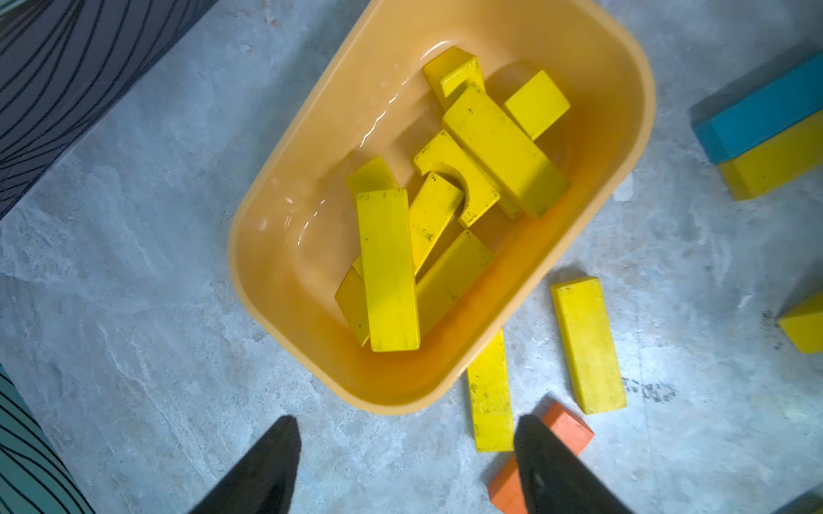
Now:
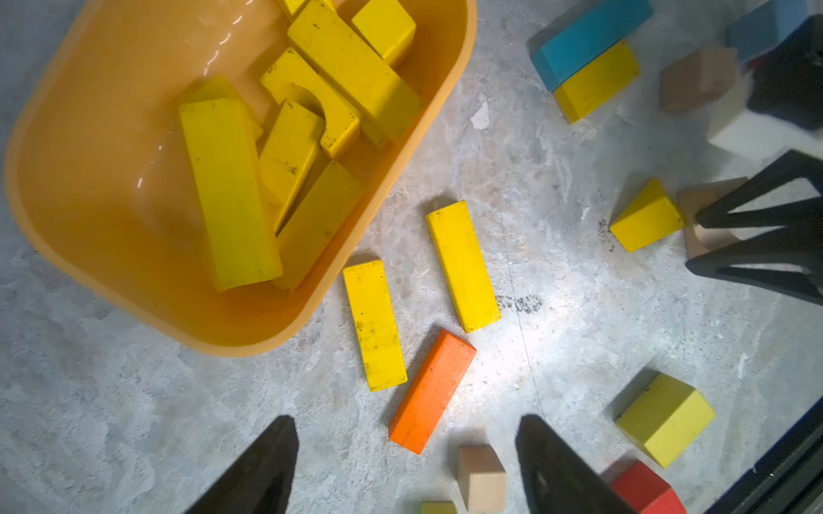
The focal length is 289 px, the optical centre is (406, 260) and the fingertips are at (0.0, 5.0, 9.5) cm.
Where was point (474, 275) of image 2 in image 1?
[601, 356]
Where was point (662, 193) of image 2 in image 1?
out of view
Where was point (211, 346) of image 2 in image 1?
[348, 395]
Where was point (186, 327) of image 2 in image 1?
[325, 367]
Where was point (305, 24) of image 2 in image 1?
[461, 109]
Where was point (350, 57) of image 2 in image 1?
[499, 139]
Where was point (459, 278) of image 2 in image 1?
[583, 357]
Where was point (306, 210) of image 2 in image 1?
[436, 273]
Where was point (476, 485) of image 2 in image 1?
out of view
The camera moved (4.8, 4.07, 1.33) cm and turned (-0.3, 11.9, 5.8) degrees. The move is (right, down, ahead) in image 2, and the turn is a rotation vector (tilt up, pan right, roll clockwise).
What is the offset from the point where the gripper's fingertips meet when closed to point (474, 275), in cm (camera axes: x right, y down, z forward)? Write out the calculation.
In image 1: (601, 356)
Lens distortion: small
With the camera's turn undone = (601, 356) rotated by (0.3, -11.9, -5.8) degrees = (531, 329)
Disparity in x = 531 − 474 = 57 px
Pixels from centre = 531 − 406 = 125 px
Depth = (focal length × move right − pixels from centre × move ahead) ÷ disparity = (289 × 4.8 − 125 × 1.33) ÷ 57 = (1387.2 − 166.25) ÷ 57 = 1220.95 ÷ 57 = 21.4 cm
Right of the camera = (x − centre x) × depth ÷ focal length = (474 − 406) × 21.4 ÷ 289 = 5.0 cm
Down from the camera = (y − centre y) × depth ÷ focal length = (275 − 260) × 21.4 ÷ 289 = 1.1 cm
From the fingertips = (right, down, depth) − fingertips = (5.0, 1.1, 21.4) − (0.0, 5.0, 9.5) = (5.0, -3.9, 11.9) cm
Between the fingers? no
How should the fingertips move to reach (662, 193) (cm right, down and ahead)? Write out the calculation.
In image 1: out of view, so can't triangulate
Estimated depth ≈ 21.7 cm
Right of the camera ≈ 19.2 cm
Down from the camera ≈ -4.7 cm
From the fingertips = (right, down, depth) − fingertips = (19.2, -4.7, 21.7) − (0.0, 5.0, 9.5) = (19.2, -9.7, 12.2) cm
Between the fingers? no
